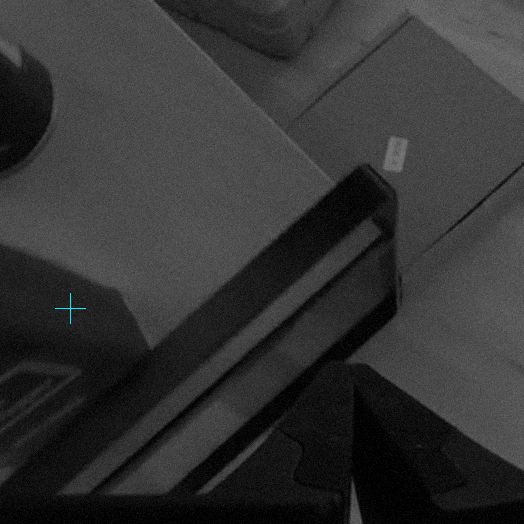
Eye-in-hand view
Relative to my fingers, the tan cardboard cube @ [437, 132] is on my right.
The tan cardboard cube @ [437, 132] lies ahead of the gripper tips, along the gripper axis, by 17 cm.
